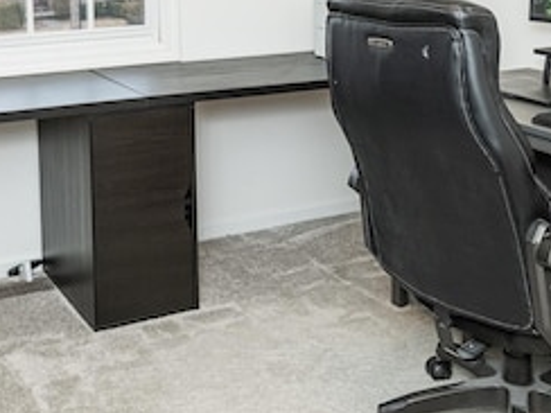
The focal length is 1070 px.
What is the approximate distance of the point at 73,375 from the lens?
10.00 feet

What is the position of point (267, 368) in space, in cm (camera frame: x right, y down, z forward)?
(-2, 46, 308)

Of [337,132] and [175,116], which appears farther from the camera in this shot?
[337,132]

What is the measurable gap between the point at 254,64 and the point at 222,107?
310 mm

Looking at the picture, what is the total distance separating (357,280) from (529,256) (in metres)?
1.61

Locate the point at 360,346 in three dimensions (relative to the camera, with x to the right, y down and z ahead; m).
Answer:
(0.25, 0.41, 3.22)

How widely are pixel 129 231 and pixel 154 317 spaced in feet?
0.98

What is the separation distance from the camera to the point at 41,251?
3.90 metres

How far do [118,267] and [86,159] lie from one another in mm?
360

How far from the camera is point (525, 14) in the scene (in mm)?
3799

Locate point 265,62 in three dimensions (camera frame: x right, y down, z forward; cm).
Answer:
(-4, -55, 401)

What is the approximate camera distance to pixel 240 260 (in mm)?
3994

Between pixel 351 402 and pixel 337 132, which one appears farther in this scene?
pixel 337 132

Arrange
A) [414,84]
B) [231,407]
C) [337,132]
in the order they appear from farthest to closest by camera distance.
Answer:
[337,132] > [231,407] > [414,84]

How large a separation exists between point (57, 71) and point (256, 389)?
1.45 metres

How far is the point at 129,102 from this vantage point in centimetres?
323

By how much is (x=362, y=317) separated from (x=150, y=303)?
67 centimetres

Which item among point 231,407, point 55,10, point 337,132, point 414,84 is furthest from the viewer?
point 337,132

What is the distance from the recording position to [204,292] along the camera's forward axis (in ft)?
12.1

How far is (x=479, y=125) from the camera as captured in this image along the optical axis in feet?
6.81

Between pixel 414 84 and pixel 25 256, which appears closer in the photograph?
pixel 414 84

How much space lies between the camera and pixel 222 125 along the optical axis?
4202 mm

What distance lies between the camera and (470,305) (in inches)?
92.3
